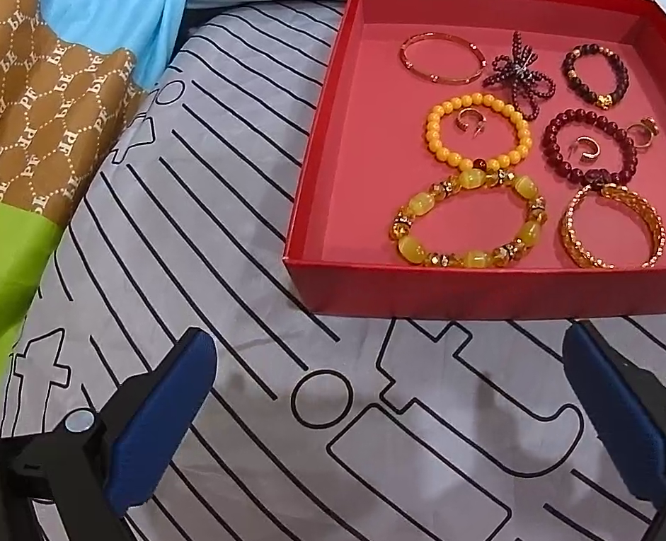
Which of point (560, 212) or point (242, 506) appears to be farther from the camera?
point (560, 212)

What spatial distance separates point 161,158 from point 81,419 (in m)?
0.211

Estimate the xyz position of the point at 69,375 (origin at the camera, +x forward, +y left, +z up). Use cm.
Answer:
(19.3, 13.8, -6.0)

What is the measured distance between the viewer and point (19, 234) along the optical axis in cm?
22.8

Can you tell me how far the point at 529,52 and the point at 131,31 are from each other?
306mm

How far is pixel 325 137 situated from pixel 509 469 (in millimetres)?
171

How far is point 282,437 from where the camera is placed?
17.3 centimetres

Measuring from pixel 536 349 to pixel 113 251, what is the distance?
221 mm

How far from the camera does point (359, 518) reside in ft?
0.505

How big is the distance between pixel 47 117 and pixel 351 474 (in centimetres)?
30.3

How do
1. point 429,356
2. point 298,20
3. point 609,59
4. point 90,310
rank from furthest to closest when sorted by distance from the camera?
point 298,20 > point 609,59 > point 90,310 > point 429,356

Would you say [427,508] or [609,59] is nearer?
[427,508]

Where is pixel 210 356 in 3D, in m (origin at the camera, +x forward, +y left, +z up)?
(0.121, 0.035, -0.025)

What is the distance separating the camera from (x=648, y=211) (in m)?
0.185

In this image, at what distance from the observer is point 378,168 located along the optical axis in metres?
0.228

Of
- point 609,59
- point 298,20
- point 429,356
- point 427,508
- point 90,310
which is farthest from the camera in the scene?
point 298,20

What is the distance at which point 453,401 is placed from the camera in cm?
17.1

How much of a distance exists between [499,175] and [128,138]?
24.3 cm

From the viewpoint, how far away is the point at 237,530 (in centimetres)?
15.6

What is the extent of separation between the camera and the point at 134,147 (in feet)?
0.859

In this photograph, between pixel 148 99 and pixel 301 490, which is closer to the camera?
pixel 301 490

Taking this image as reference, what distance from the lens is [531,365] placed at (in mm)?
171

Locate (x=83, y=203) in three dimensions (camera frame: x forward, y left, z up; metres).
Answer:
(0.246, 0.162, 0.036)
